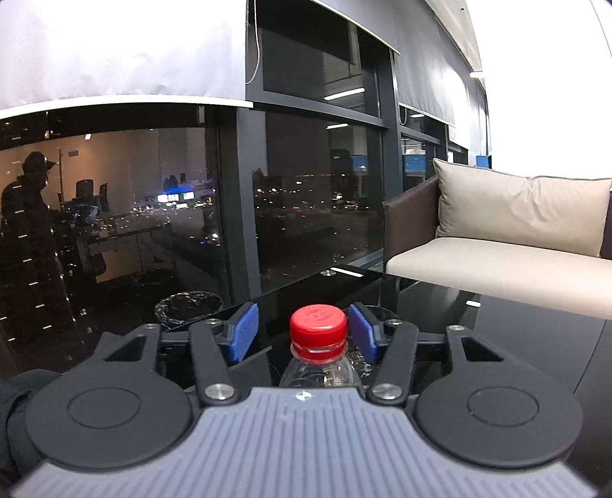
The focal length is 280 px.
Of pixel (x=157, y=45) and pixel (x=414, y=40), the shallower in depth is pixel (x=157, y=45).
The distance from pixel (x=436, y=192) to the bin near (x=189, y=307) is 137.9 centimeters.
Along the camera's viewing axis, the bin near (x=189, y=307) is 115.2 centimeters out.
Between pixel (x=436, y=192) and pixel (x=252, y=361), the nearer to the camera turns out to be pixel (x=252, y=361).
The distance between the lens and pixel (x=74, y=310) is 96.2 centimeters.
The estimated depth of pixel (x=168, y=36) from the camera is 88.2 centimeters.
